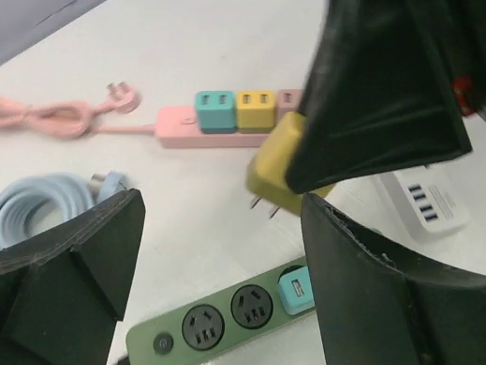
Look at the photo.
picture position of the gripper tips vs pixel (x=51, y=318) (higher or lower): higher
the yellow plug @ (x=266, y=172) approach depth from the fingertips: 0.032 m
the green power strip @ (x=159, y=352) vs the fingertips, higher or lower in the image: lower
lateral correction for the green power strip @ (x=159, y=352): left
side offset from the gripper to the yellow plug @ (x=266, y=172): right by 0.022 m
